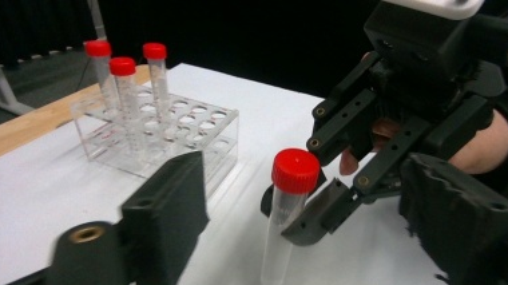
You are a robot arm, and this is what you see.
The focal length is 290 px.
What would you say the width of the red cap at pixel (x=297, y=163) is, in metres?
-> 0.020m.
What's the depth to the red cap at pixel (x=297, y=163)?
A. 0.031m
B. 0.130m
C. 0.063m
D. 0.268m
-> B
